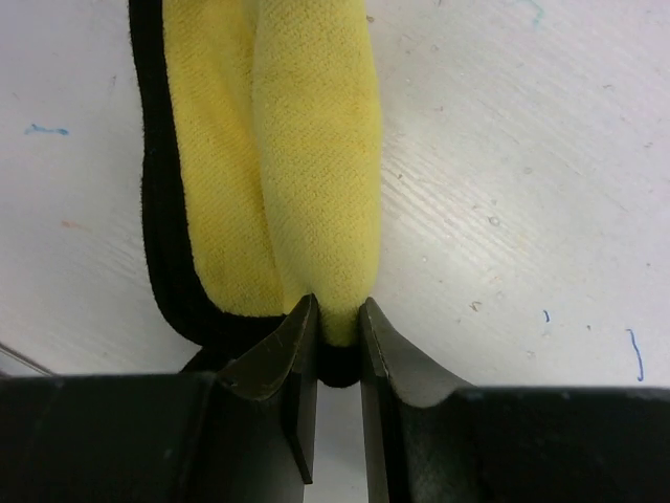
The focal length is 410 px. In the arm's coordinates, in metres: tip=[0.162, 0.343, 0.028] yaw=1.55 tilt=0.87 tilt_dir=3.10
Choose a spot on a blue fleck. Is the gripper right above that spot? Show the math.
Blue fleck: pixel (34, 128)
Where the gripper would land: (339, 307)
Error right in the image ≈ -0.119 m
Error up in the image ≈ 0.070 m
Image right, in the arm's axes = (cos(yaw), sin(yaw)) = (cos(1.55), sin(1.55)) = (0.021, 1.000)
Image up, in the arm's axes = (-sin(yaw), cos(yaw)) = (-1.000, 0.021)
Move = error right * image right + error up * image up = -0.119 * (0.021, 1.000) + 0.070 * (-1.000, 0.021) = (-0.072, -0.118) m
Target = tip + move = (0.162, 0.343) + (-0.072, -0.118) = (0.090, 0.225) m
Distance to move = sqrt((-0.072)^2 + (-0.118)^2) = 0.138 m
Lined up (within 0.02 m)? 0.138 >= 0.02, so no
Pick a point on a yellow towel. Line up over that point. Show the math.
Yellow towel: pixel (273, 81)
Where the gripper would land: (339, 307)
Error right in the image ≈ -0.021 m
Error up in the image ≈ 0.077 m
Image right, in the arm's axes = (cos(yaw), sin(yaw)) = (cos(1.55), sin(1.55)) = (0.021, 1.000)
Image up, in the arm's axes = (-sin(yaw), cos(yaw)) = (-1.000, 0.021)
Move = error right * image right + error up * image up = -0.021 * (0.021, 1.000) + 0.077 * (-1.000, 0.021) = (-0.077, -0.019) m
Target = tip + move = (0.162, 0.343) + (-0.077, -0.019) = (0.085, 0.324) m
Distance to move = sqrt((-0.077)^2 + (-0.019)^2) = 0.079 m
Lined up before moving (within 0.02 m)? 0.079 >= 0.02, so no
